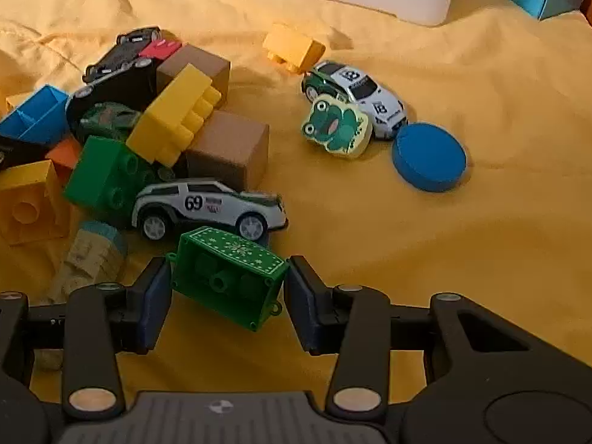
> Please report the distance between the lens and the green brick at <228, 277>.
13 cm.
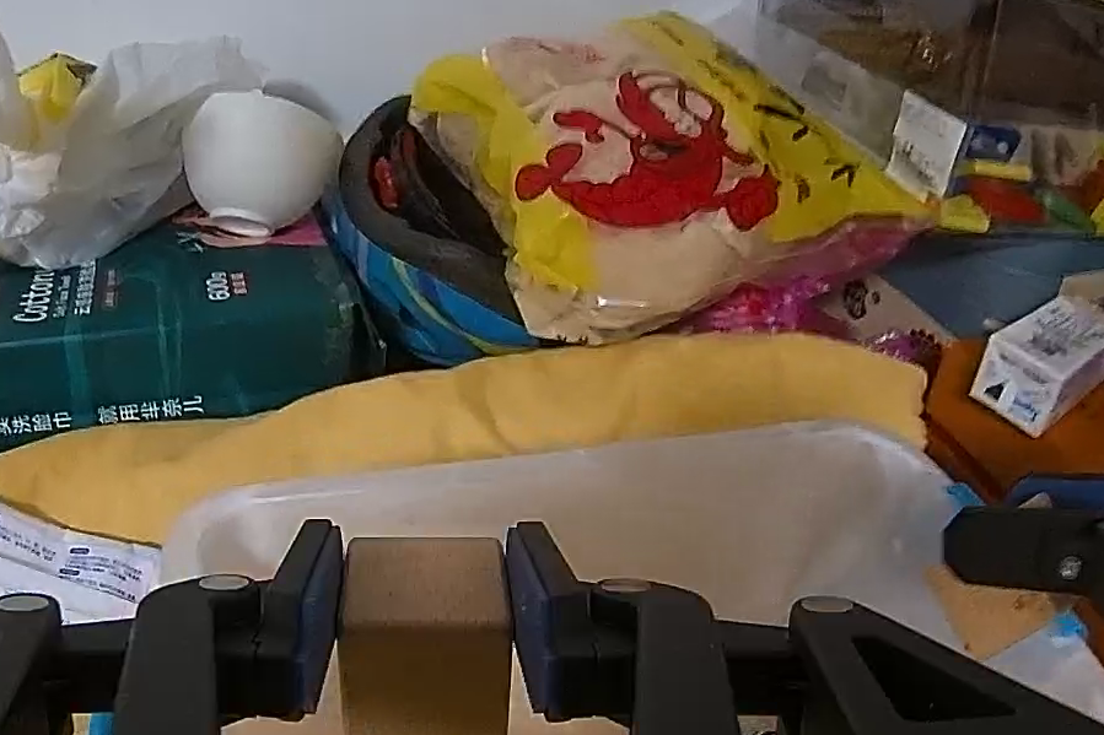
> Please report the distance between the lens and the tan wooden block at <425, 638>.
12 cm.
